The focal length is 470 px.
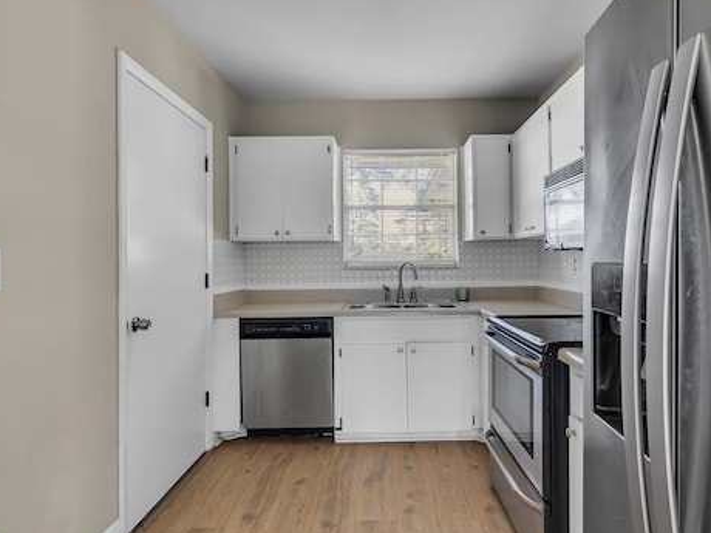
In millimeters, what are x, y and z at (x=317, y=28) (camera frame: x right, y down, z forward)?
(-202, -1310, 2570)

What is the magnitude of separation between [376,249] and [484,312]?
1.15 m

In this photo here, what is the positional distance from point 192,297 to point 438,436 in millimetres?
1814

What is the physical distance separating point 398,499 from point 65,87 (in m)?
2.31

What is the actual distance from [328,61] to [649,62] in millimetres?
2528

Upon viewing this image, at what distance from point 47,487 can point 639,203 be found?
192cm

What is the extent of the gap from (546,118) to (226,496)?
8.78ft

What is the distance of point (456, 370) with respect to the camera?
3.09 m

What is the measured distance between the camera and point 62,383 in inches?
67.0

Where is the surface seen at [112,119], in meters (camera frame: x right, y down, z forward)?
(-1.01, -0.62, 2.01)

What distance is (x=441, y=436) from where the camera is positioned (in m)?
3.10

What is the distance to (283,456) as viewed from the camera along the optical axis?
9.68 ft

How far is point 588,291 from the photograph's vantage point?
102cm

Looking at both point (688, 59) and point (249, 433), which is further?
point (249, 433)

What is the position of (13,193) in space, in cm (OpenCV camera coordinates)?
(-105, -22, 149)

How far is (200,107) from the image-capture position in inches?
116

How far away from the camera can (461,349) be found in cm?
309

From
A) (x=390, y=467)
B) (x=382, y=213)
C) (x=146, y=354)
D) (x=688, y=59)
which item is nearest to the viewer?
(x=688, y=59)

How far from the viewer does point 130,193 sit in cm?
215

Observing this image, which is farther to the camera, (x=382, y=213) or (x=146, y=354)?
(x=382, y=213)

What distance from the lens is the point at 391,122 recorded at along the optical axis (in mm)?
3726

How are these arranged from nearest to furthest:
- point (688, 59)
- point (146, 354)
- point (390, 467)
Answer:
point (688, 59)
point (146, 354)
point (390, 467)

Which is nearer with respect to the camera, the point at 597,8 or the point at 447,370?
the point at 597,8
